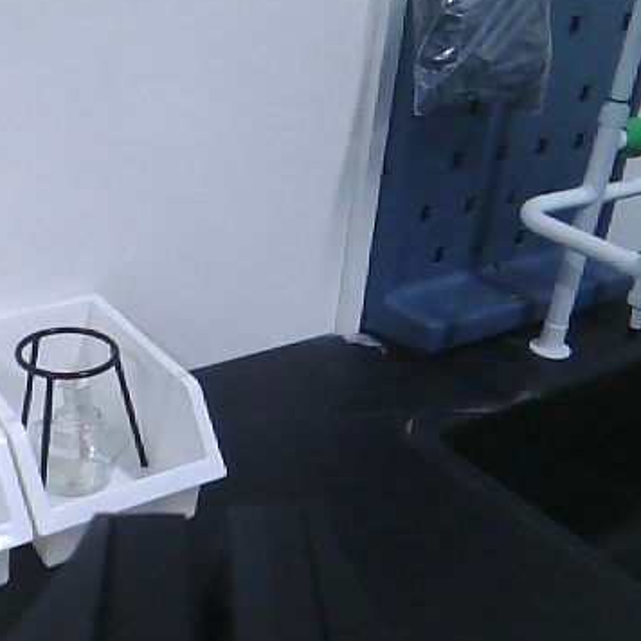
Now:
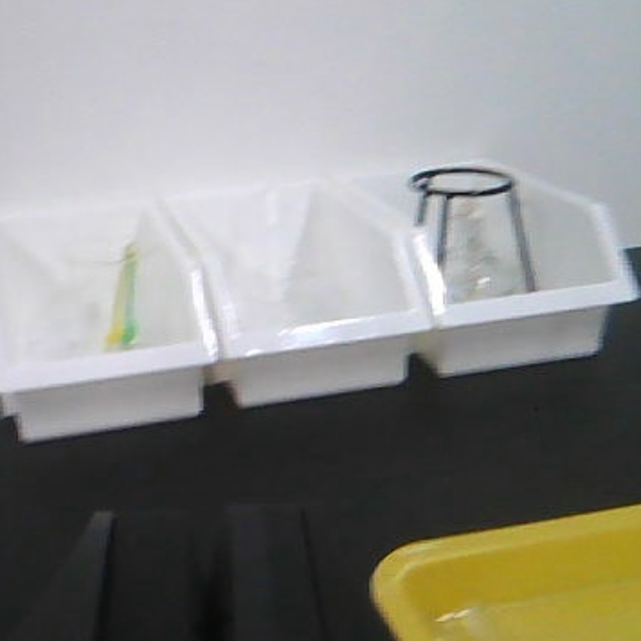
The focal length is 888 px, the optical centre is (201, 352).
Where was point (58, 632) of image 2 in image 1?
on the gripper
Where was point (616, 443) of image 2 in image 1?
out of view
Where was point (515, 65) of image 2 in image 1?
[118, 206]
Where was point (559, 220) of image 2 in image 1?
[159, 386]
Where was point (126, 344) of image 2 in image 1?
out of view
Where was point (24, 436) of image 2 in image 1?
out of view
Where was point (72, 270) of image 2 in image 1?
out of view
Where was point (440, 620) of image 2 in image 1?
out of view
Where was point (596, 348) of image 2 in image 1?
[197, 512]
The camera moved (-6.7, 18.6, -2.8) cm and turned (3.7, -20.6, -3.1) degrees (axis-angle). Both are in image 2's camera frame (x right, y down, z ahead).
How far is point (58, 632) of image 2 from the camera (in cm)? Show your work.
Match in image 1: it moves with the camera, so can't triangulate
Depth by eye ≈ 8.8 cm
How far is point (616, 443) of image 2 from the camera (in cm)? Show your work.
Match in image 1: out of view, so can't triangulate
Depth by eye ≈ 58.4 cm
